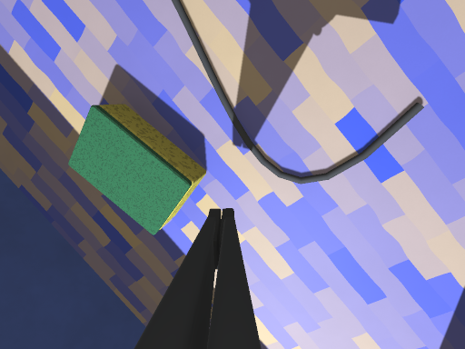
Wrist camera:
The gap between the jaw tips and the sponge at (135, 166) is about 0.081 m.
